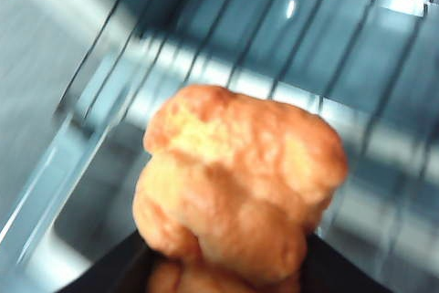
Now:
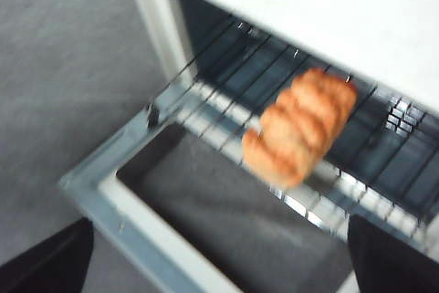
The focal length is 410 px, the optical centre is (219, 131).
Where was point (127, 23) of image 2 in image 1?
out of view
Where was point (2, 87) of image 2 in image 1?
out of view
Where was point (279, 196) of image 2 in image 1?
hidden
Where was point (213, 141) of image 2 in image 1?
hidden
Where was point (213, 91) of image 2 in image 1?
[163, 51]
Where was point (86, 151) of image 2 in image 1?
[23, 189]
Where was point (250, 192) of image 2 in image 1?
hidden
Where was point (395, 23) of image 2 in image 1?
out of view
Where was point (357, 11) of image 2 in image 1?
out of view
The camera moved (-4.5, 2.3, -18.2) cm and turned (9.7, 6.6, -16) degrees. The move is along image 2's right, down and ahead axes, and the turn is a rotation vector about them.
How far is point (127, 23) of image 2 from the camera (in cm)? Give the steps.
In image 1: out of view, so can't triangulate
Estimated depth ~ 57.1 cm
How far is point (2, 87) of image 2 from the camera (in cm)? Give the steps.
In image 1: out of view, so can't triangulate
Estimated depth ~ 53.2 cm
